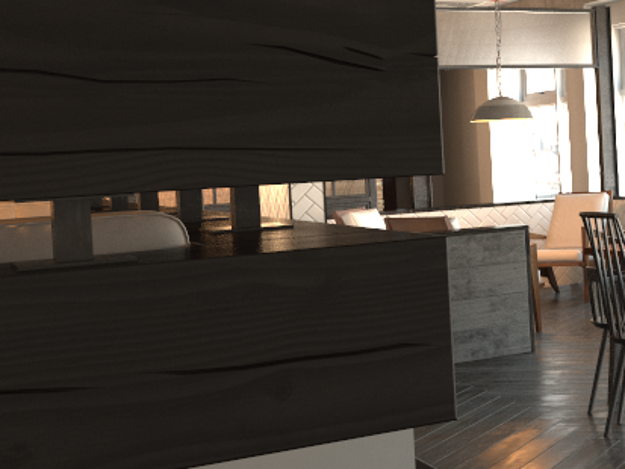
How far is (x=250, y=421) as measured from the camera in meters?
2.00

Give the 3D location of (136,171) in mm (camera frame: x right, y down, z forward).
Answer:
(-219, -88, 1950)

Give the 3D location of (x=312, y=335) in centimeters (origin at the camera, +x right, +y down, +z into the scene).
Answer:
(1, 15, 202)

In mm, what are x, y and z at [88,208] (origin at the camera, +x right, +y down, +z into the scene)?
(-291, -41, 2059)

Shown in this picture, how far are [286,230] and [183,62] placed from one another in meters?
0.65

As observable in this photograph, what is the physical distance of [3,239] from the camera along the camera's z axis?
2.30m

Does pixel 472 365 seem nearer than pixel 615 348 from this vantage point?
No

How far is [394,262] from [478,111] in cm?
820

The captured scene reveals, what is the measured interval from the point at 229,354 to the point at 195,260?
0.46 ft

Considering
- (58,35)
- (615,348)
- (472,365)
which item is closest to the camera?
(58,35)

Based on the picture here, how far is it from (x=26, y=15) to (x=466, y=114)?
1651 centimetres

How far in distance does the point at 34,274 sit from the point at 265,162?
32 centimetres

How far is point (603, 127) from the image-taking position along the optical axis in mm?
12996

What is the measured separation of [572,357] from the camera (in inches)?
314

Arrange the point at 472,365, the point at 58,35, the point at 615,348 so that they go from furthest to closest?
the point at 472,365 → the point at 615,348 → the point at 58,35

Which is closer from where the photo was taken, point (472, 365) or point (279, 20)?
point (279, 20)

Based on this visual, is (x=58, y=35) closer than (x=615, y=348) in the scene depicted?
Yes

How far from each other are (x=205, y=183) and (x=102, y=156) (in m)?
0.13

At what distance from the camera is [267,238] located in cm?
235

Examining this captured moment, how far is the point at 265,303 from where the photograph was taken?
200 cm

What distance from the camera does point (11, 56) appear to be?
6.26ft

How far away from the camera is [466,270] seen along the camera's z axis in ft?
27.0

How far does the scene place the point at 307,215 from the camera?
9.21 metres
